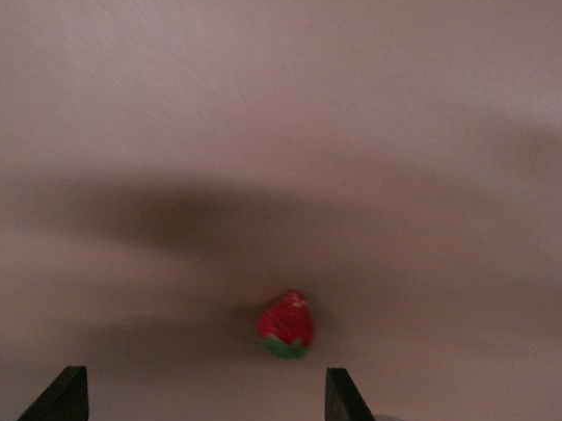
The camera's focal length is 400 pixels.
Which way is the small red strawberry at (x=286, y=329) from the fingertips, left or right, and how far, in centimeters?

4.0 centimeters right.

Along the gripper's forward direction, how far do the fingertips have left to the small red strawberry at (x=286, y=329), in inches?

About 2.3 inches along the axis.

